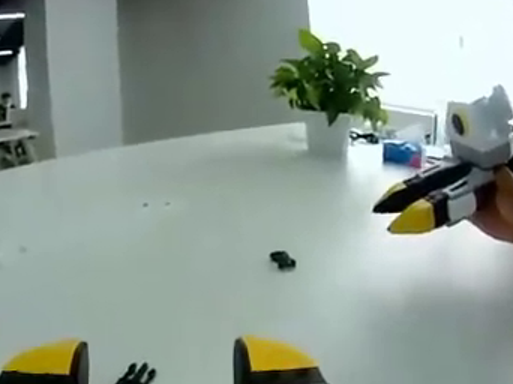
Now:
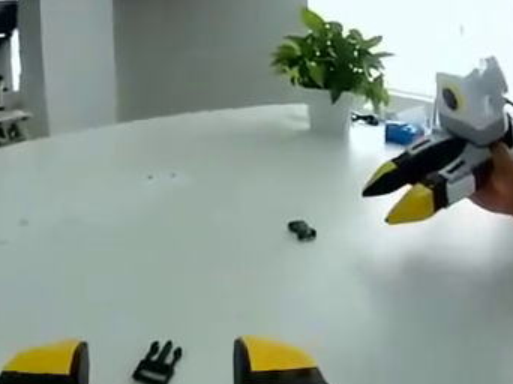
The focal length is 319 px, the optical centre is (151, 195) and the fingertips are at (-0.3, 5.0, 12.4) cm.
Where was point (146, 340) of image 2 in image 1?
[127, 361]
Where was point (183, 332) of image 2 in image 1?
[162, 353]
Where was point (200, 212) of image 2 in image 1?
[192, 238]
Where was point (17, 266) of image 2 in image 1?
[17, 287]
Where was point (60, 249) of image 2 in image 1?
[57, 273]
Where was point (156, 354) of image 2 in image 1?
[133, 374]
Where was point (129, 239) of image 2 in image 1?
[122, 264]
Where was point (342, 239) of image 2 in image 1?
[336, 264]
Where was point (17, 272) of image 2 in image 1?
[16, 293]
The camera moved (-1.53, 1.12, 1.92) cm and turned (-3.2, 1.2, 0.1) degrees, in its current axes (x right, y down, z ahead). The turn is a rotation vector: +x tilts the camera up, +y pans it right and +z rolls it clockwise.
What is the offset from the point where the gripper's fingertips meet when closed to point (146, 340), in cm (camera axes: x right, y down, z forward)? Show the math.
Match in image 1: (127, 361)
Lens distortion: too large to triangulate
Depth by eye ≈ 18.3 cm
Right of the camera ≈ -0.3 cm
Down from the camera ≈ 9.0 cm
Offset = (right, down, depth) - fingertips = (-0.3, 9.0, 18.3) - (-0.3, 5.0, 12.4) = (0.0, 4.0, 5.9) cm
If I closed now, would that point be between the fingertips? no
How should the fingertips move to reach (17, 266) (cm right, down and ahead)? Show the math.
Match in image 1: (17, 287)
Lens distortion: too large to triangulate
Depth by eye ≈ 26.6 cm
Right of the camera ≈ -12.2 cm
Down from the camera ≈ 6.4 cm
Offset = (right, down, depth) - fingertips = (-12.2, 6.4, 26.6) - (-0.3, 5.0, 12.4) = (-11.9, 1.4, 14.2) cm
If I closed now, would that point be between the fingertips? no
